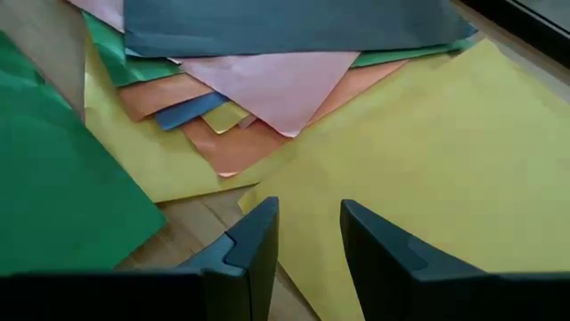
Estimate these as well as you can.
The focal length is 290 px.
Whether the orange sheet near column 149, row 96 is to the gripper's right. no
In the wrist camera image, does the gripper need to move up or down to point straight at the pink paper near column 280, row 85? up
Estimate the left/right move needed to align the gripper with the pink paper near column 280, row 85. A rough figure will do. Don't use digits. fifteen millimetres left
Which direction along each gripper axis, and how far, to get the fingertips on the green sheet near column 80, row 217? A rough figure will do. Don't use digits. one hundred fifteen millimetres left, twenty-two millimetres down, thirty-one millimetres forward
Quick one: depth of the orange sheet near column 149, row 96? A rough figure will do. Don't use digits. one hundred eighty-one millimetres
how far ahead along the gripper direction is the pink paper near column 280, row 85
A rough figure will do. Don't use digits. one hundred seven millimetres
